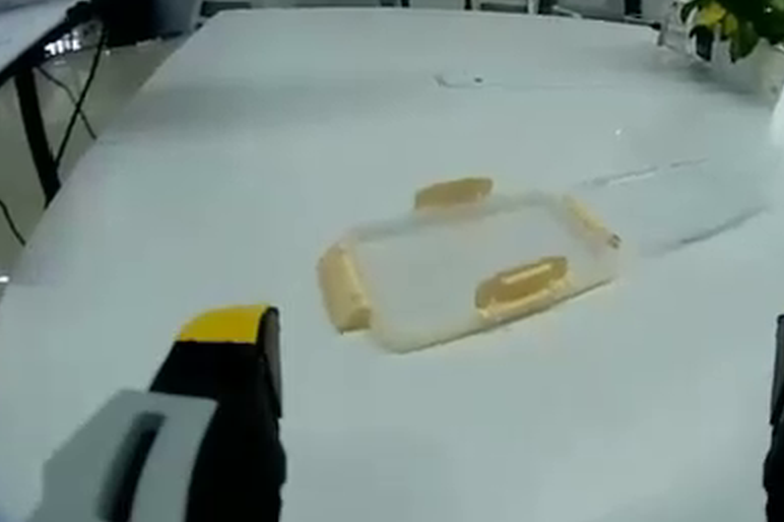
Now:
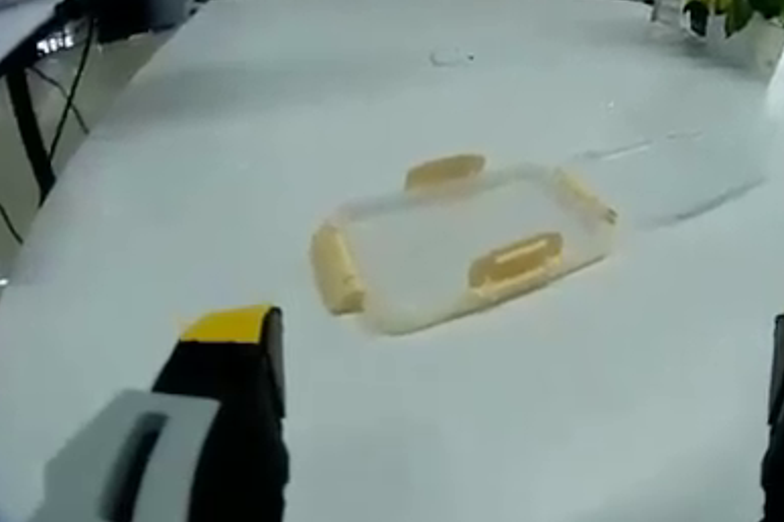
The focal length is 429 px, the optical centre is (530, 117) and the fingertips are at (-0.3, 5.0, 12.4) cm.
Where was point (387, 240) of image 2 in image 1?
[395, 261]
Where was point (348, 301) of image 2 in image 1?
[355, 318]
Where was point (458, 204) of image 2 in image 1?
[465, 226]
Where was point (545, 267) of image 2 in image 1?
[550, 289]
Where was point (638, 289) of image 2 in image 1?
[642, 313]
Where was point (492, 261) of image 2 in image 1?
[498, 282]
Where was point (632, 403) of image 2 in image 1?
[634, 422]
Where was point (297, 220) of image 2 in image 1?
[305, 239]
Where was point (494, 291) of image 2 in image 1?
[499, 312]
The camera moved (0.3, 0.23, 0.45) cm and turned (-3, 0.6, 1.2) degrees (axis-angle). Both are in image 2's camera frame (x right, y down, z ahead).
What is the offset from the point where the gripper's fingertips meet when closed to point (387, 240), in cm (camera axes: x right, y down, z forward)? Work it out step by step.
In image 1: (395, 261)
Lens distortion: small
Without the rotation = (395, 261) rotated by (3, -0.6, -1.2) degrees = (395, 240)
Disparity in x = 395 - 387 = 8 px, too small to triangulate
Depth: about 26.0 cm
Right of the camera: about -9.3 cm
Down from the camera: about 8.0 cm
Offset = (right, down, depth) - fingertips = (-9.3, 8.0, 26.0) - (-0.3, 5.0, 12.4) = (-9.0, 3.0, 13.6) cm
Between the fingers? no
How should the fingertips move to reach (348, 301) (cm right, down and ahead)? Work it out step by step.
In image 1: (355, 318)
Lens distortion: large, but it mostly cancels out here
Without the rotation = (355, 318) rotated by (3, -0.6, -1.2) degrees = (358, 296)
Disparity in x = 358 - 348 = 10 px
Pixels from centre = 358 - 530 = -172 px
Depth = (focal length * move right - pixels from centre * move ahead) / disparity = (429 * 0.3 - (-172) * 0.45) / 10 = (128.7 - (-77.4)) / 10 = 206.1 / 10 = 20.6 cm
Right of the camera: about -10.0 cm
Down from the camera: about 10.1 cm
Offset = (right, down, depth) - fingertips = (-10.0, 10.1, 20.6) - (-0.3, 5.0, 12.4) = (-9.7, 5.1, 8.2) cm
Between the fingers? no
